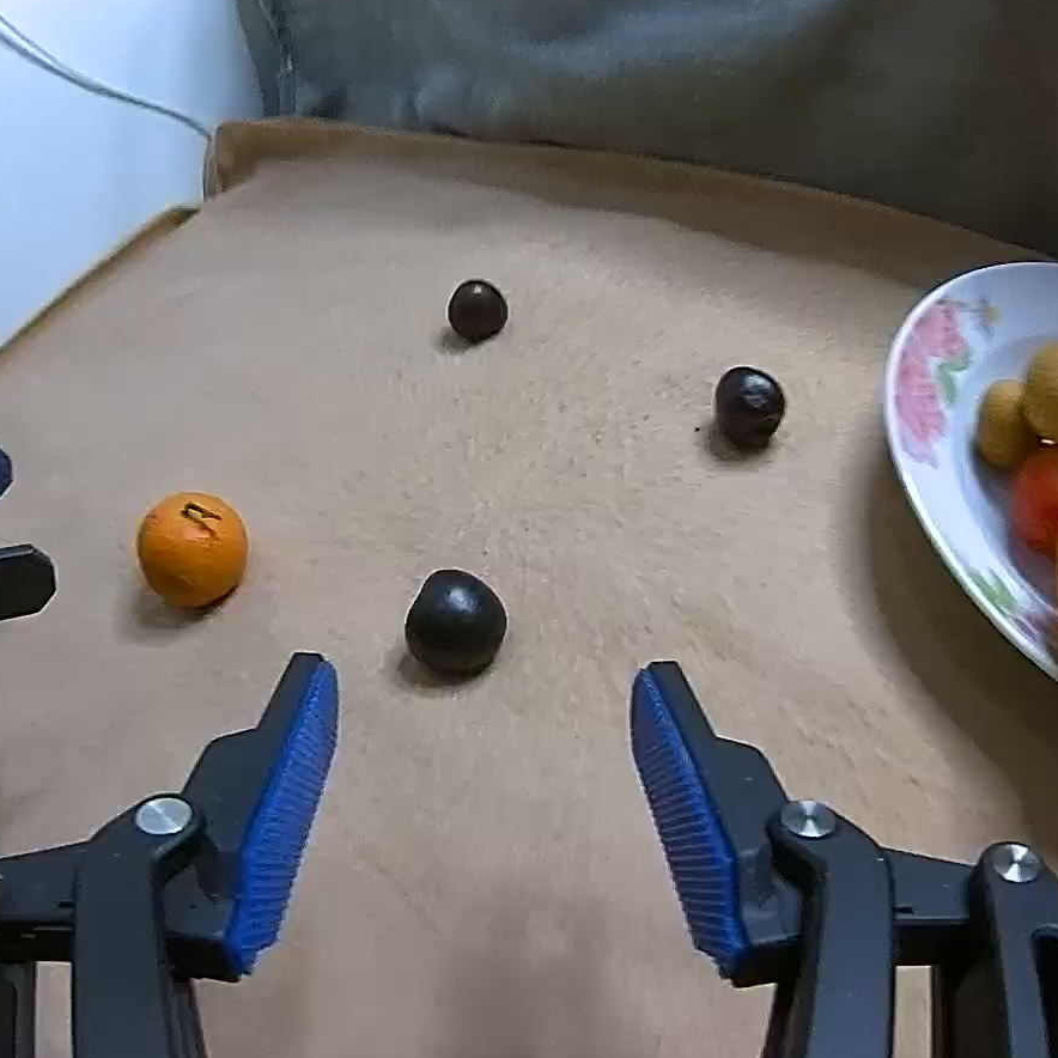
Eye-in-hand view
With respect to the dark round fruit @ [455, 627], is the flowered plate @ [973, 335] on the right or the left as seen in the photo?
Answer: right
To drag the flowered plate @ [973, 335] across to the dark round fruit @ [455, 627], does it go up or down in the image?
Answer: down
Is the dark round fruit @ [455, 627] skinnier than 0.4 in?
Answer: no
